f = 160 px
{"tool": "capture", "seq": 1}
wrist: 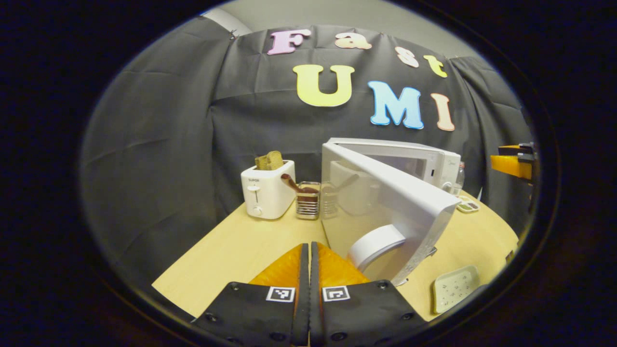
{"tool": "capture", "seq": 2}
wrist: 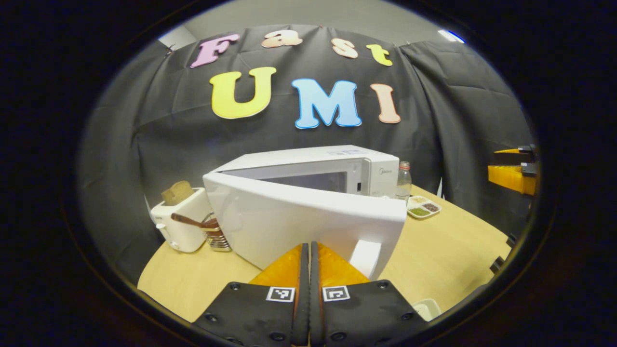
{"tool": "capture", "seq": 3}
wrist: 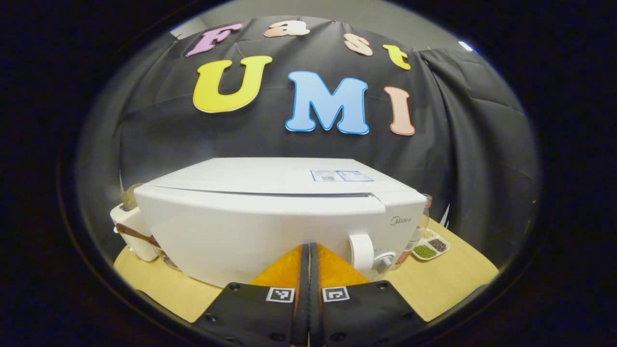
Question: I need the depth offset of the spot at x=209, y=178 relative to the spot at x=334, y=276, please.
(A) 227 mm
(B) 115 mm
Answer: B

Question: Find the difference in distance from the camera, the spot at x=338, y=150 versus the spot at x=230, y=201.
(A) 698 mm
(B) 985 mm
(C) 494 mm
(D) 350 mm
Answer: C

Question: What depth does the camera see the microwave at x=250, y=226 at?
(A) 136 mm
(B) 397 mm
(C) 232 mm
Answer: A

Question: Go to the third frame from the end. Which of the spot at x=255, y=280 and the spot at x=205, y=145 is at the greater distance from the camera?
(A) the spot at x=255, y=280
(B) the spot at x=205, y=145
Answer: B

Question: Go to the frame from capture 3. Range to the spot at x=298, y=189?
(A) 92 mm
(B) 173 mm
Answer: B

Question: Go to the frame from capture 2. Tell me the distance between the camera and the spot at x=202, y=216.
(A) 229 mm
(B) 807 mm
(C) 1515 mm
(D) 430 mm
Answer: D

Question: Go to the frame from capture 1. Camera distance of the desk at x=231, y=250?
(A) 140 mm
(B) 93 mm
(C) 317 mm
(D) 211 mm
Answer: C

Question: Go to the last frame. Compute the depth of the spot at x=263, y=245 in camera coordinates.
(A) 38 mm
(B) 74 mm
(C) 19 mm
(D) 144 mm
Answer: D

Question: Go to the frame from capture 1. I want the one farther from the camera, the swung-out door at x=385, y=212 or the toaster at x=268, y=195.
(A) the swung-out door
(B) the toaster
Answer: B

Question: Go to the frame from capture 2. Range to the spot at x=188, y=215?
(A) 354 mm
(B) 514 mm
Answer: A

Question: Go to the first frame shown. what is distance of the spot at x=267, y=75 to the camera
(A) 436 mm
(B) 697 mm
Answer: B

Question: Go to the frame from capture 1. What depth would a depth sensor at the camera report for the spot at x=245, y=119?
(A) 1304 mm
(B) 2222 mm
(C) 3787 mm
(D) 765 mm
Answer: D

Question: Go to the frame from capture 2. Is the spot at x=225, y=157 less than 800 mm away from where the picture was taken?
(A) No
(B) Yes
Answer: B

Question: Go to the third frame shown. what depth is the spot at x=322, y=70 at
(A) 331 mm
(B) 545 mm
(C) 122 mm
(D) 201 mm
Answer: B

